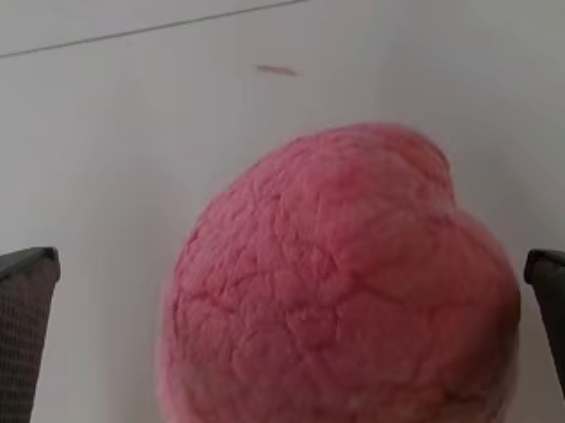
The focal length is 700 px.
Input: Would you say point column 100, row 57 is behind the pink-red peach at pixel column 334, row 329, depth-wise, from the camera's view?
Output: yes
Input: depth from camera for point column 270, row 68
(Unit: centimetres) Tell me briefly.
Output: The distance from the camera to point column 270, row 68 is 18.8 centimetres.
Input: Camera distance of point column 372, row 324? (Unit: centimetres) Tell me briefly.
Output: The depth of point column 372, row 324 is 8.7 centimetres.
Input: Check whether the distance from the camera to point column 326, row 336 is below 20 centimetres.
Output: yes
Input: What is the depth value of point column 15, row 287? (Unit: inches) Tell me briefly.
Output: The estimated depth of point column 15, row 287 from the camera is 3.3 inches.
